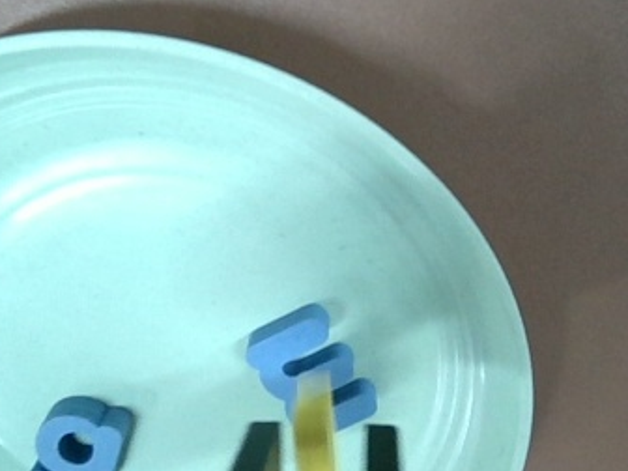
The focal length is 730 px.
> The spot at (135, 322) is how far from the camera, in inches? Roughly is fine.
8
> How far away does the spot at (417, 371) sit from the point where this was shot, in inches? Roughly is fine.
8
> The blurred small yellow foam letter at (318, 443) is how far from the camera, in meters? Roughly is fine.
0.16
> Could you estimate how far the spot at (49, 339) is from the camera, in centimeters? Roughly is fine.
21
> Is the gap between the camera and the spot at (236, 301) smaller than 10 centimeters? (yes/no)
no
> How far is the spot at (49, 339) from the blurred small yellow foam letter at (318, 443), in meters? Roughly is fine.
0.09
